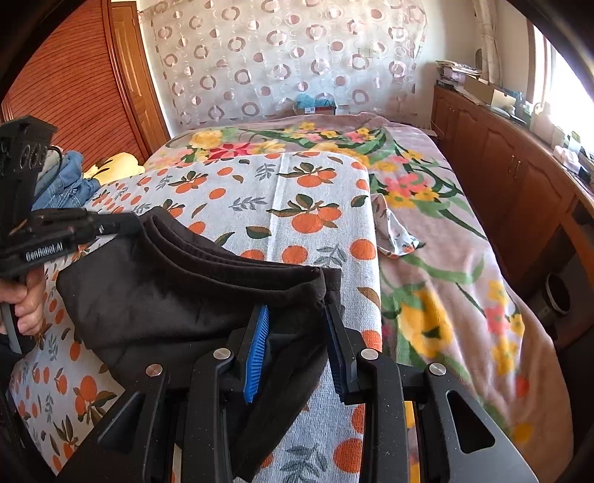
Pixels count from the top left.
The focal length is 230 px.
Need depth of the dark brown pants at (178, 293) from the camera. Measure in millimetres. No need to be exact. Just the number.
141
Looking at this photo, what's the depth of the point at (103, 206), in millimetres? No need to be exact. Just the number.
288
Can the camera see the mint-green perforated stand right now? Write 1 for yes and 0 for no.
0
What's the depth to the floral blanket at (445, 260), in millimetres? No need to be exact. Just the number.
458
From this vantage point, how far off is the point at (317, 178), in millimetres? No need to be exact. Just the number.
243
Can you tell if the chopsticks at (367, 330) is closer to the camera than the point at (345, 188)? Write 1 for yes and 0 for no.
chopsticks not found
